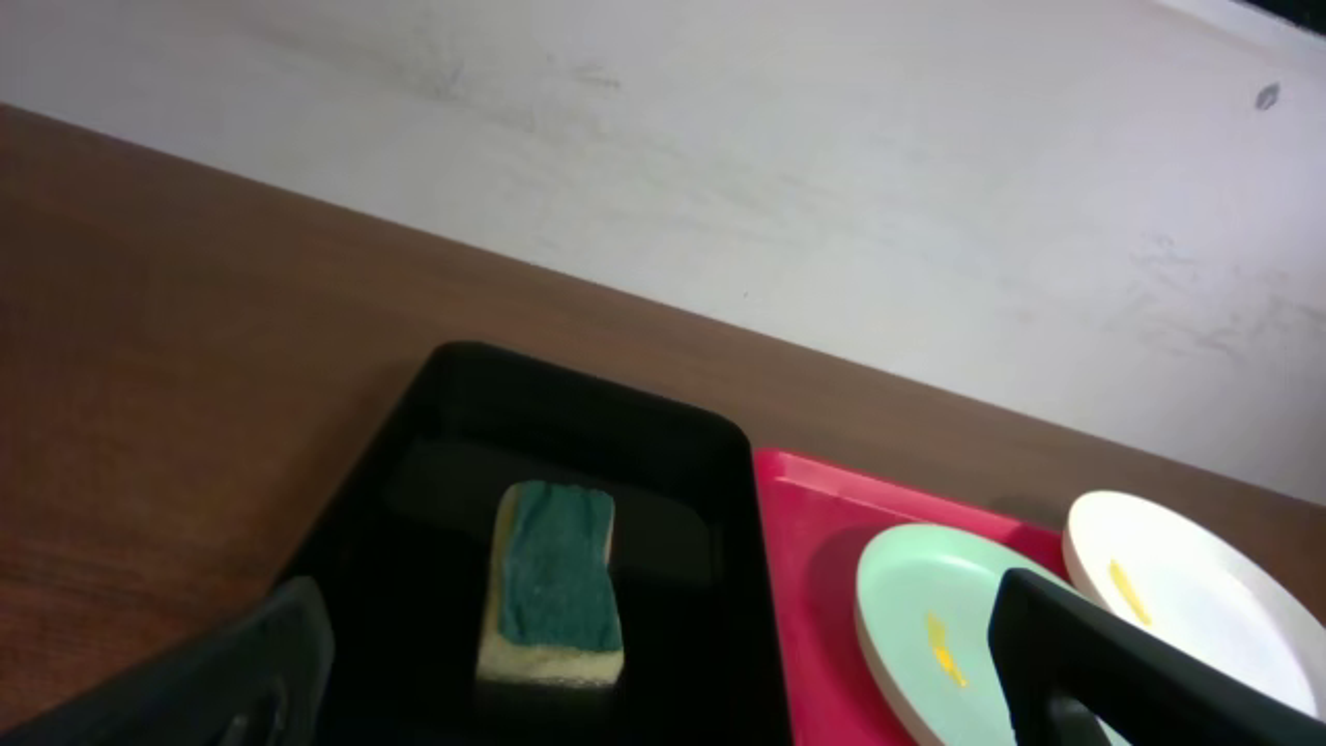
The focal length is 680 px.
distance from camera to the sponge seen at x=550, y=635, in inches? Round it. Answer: 10 in.
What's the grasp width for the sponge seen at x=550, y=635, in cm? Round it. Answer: 5 cm.
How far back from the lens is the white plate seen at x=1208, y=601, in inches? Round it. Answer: 18 in.
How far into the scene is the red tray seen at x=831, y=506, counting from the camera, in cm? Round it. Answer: 44 cm.
